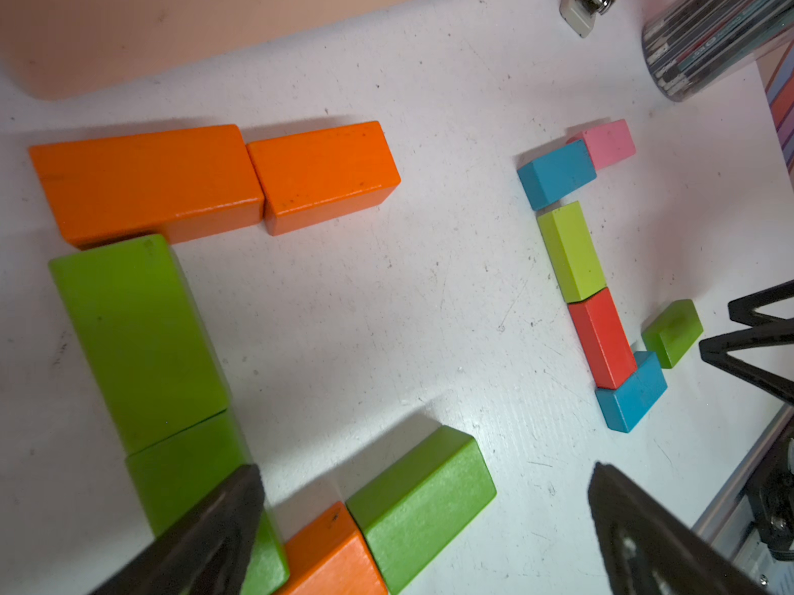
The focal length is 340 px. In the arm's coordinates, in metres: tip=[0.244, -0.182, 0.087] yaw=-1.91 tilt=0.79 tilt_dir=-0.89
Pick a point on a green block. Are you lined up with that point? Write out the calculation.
Green block: at (412, 509)
Spot straight below the gripper: (349, 435)
Error right in the picture ≈ 0.019 m
Error up in the picture ≈ -0.024 m
Picture right, in the arm's axes = (cos(yaw), sin(yaw)) = (cos(-1.91), sin(-1.91)) = (-0.333, -0.943)
Picture up, in the arm's axes = (-sin(yaw), cos(yaw)) = (0.943, -0.333)
Move = error right × picture right + error up × picture up = 0.019 × (-0.333, -0.943) + (-0.024) × (0.943, -0.333) = (-0.029, -0.010) m
Target = tip + move = (0.244, -0.182) + (-0.029, -0.010) = (0.215, -0.192) m
Length of the move = √((-0.029)² + (-0.010)²) = 0.031 m
Lined up (within 0.02 m)? 0.031 ≥ 0.02, so no
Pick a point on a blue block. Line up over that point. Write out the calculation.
Blue block: at (557, 172)
Spot straight below the gripper: (349, 435)
Error right in the picture ≈ 0.129 m
Error up in the picture ≈ 0.147 m
Picture right, in the arm's axes = (cos(yaw), sin(yaw)) = (cos(-1.91), sin(-1.91)) = (-0.333, -0.943)
Picture up, in the arm's axes = (-sin(yaw), cos(yaw)) = (0.943, -0.333)
Move = error right × picture right + error up × picture up = 0.129 × (-0.333, -0.943) + 0.147 × (0.943, -0.333) = (0.096, -0.171) m
Target = tip + move = (0.244, -0.182) + (0.096, -0.171) = (0.340, -0.353) m
Length of the move = √(0.096² + (-0.171)²) = 0.196 m
Already lined up (within 0.02 m)? 0.196 ≥ 0.02, so no
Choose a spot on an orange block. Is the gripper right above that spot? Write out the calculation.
Orange block: at (172, 184)
Spot straight below the gripper: (349, 435)
Error right in the picture ≈ -0.073 m
Error up in the picture ≈ 0.087 m
Picture right, in the arm's axes = (cos(yaw), sin(yaw)) = (cos(-1.91), sin(-1.91)) = (-0.333, -0.943)
Picture up, in the arm's axes = (-sin(yaw), cos(yaw)) = (0.943, -0.333)
Move = error right × picture right + error up × picture up = -0.073 × (-0.333, -0.943) + 0.087 × (0.943, -0.333) = (0.106, 0.040) m
Target = tip + move = (0.244, -0.182) + (0.106, 0.040) = (0.350, -0.142) m
Length of the move = √(0.106² + 0.040²) = 0.113 m
Lined up (within 0.02 m)? 0.113 ≥ 0.02, so no
